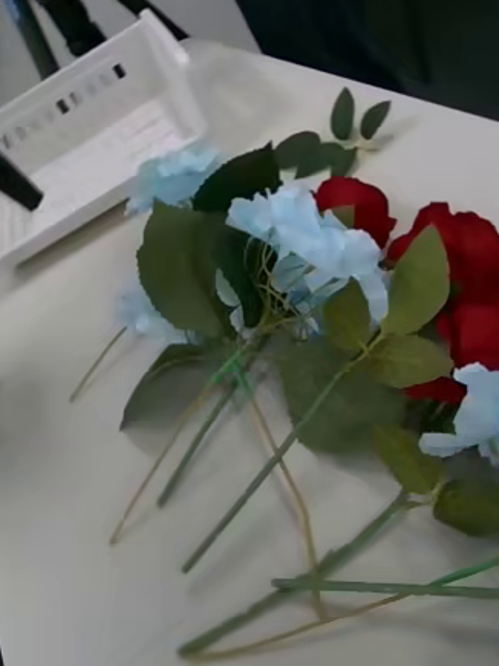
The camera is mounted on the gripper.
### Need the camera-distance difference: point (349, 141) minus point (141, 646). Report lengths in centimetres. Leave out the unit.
25.7

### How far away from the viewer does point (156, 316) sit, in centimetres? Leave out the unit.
48.3

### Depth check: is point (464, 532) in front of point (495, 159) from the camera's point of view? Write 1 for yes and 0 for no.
1

